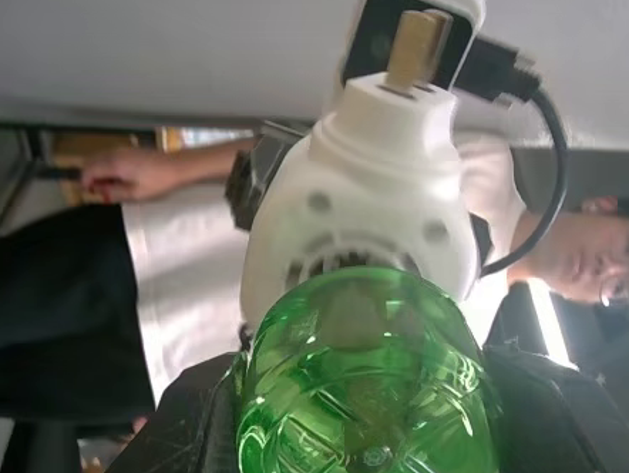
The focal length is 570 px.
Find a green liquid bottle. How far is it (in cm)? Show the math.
Location: (365, 440)
Edge pixels: (241, 413), (494, 402)
Size in pixels = √((494 - 241)² + (413 - 402)²) = 253 px
True size ≈ 4.0 cm
Distance from the camera = focal length · true size / size in pixels = 570 · 4.0 / 253 = 9.0 cm
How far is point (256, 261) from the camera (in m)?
0.133
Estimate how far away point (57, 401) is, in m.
0.927
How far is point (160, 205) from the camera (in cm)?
89.4
